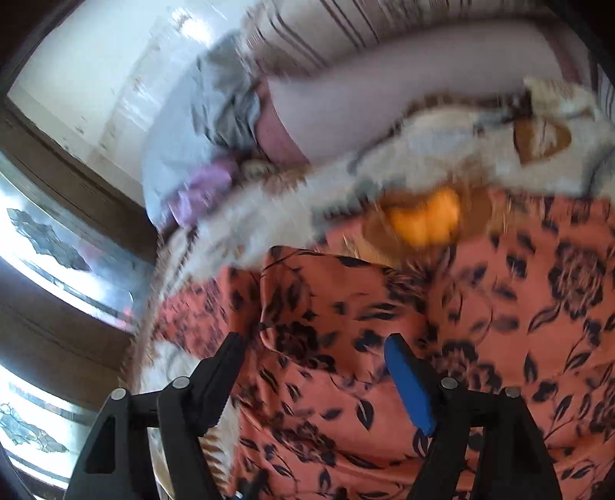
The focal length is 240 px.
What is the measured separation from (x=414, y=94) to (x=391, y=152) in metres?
0.12

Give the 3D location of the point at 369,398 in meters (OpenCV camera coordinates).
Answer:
(0.051, 0.113, 0.183)

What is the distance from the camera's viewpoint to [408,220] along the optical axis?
0.782 ft

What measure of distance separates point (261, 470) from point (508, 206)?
0.39 m

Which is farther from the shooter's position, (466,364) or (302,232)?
(302,232)

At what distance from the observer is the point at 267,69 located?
27.2cm

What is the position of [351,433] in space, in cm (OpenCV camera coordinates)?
(3.6, 14.7, 17.5)

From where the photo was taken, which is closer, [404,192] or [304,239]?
[404,192]

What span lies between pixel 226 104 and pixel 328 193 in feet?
1.15

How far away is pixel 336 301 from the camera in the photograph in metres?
0.24

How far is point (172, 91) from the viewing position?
20.05 inches

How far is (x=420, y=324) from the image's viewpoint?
185 millimetres

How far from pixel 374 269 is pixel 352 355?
0.09 meters

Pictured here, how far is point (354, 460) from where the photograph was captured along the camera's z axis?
154 mm

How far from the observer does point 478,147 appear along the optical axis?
9.11 inches

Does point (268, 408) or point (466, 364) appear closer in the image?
point (466, 364)

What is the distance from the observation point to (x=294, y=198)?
0.41 meters
